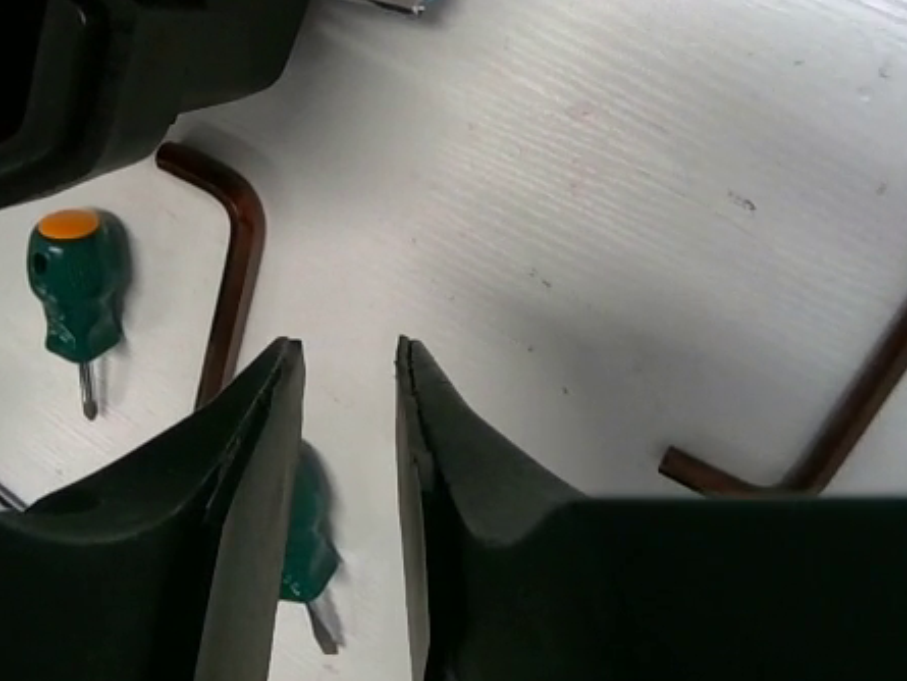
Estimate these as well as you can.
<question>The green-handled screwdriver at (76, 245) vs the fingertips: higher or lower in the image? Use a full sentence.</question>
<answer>In the image, the green-handled screwdriver at (76, 245) appears higher than the fingertips.</answer>
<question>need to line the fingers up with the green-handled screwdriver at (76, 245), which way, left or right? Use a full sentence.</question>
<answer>To grasp the green-handled screwdriver at (76, 245), the jaws have to slide left.</answer>
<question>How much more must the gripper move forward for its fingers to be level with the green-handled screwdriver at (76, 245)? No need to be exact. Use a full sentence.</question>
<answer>In the gripper's forward direction, the gap from the tips to the green-handled screwdriver at (76, 245) measures 4 in.</answer>
